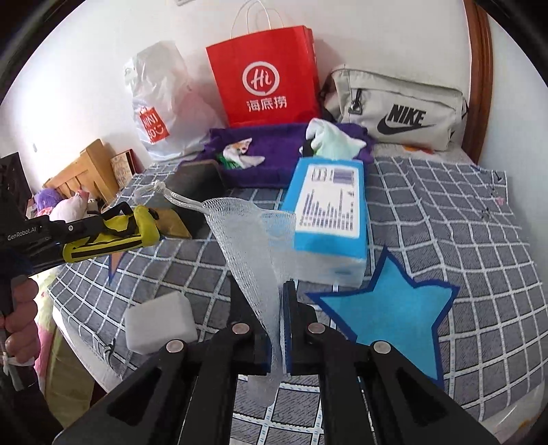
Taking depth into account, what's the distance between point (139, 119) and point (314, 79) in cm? They're about 46 cm apart.
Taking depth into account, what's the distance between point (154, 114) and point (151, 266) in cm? They're about 37 cm apart.
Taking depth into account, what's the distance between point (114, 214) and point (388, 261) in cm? They're about 31 cm apart.
